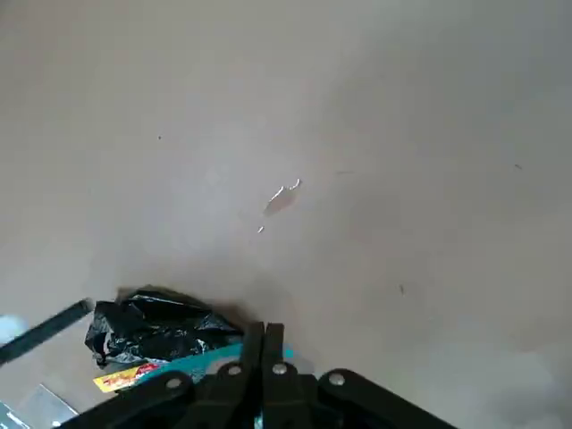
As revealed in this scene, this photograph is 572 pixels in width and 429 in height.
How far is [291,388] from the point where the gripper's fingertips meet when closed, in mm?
58

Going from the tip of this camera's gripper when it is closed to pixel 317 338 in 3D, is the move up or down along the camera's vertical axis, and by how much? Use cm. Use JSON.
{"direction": "down", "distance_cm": 14.1}

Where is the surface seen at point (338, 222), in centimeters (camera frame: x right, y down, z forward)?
(6.9, 0.8, 46.5)

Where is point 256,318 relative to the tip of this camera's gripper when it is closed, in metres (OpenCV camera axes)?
(-0.041, 0.114, 0.415)

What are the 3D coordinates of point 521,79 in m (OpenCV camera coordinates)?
(0.240, -0.139, 0.351)

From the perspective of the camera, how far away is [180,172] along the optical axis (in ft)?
1.647

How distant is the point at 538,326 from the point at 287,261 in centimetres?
34.1

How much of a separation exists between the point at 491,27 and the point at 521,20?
0.026m

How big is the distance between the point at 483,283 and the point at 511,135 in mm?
189

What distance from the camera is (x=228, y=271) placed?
1.796 ft

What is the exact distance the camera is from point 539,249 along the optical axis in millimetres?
409

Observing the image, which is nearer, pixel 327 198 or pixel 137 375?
pixel 327 198

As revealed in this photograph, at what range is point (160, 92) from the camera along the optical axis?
0.462m

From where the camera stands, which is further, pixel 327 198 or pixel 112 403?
pixel 327 198

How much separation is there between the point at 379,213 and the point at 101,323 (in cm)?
49.0

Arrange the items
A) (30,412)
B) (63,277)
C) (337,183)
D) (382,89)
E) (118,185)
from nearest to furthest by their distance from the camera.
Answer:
1. (382,89)
2. (337,183)
3. (118,185)
4. (63,277)
5. (30,412)

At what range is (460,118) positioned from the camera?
0.379 metres

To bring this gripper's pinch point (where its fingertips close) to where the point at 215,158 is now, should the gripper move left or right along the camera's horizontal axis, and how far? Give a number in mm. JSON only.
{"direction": "left", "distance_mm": 90}

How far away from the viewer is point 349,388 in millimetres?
98

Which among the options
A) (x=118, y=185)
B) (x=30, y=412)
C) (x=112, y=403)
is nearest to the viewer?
(x=112, y=403)

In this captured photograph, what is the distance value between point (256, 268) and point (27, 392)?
2.611ft

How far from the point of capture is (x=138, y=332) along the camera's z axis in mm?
554

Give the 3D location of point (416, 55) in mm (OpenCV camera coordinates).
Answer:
(138, -171, 368)

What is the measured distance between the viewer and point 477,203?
0.408m

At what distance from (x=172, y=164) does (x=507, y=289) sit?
48.1cm

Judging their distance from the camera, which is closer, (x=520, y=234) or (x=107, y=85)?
(x=520, y=234)

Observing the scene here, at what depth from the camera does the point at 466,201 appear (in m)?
0.411
